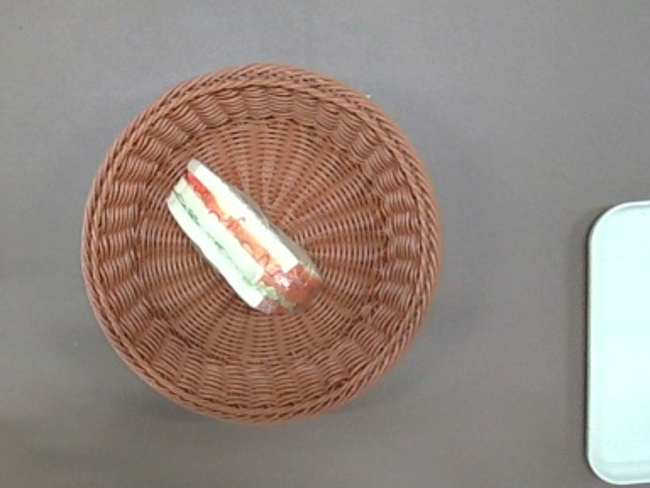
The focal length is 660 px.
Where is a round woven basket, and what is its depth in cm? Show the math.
Location: (334, 173)
Edges: (135, 371), (389, 117)
Size in pixels = sqrt((389 - 135)^2 + (371 - 117)^2) = 359 px
True size: about 29.2 cm
Depth = focal length * true size / size in pixels = 660 * 29.2 / 359 = 53.7 cm
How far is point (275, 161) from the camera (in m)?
0.56
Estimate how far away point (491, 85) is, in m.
0.56
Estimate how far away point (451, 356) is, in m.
0.61
